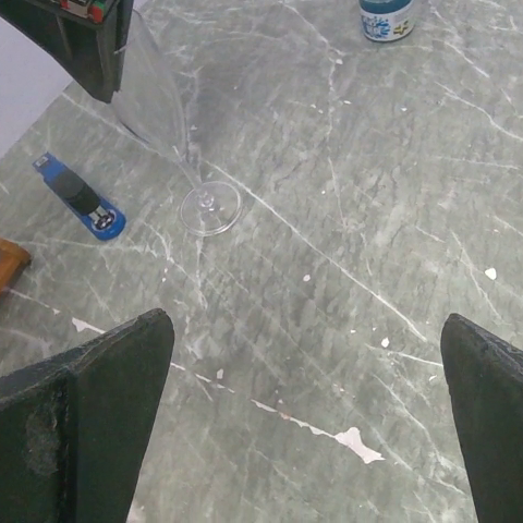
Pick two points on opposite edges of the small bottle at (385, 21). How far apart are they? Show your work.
True size ≈ 6.1 cm
Edges: (362, 21), (413, 21)
Size in the image = 413 − 362 = 51 px
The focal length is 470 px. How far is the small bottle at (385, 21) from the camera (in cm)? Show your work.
Depth = focal length × true size / size in the image = 470 × 6.1 / 51 = 56.2 cm
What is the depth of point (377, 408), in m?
0.357
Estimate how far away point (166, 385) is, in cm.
40.2
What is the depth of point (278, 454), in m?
0.354
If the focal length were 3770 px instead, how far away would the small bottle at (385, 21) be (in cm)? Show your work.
Depth = focal length × true size / size in the image = 3770 × 6.1 / 51 = 450.9 cm
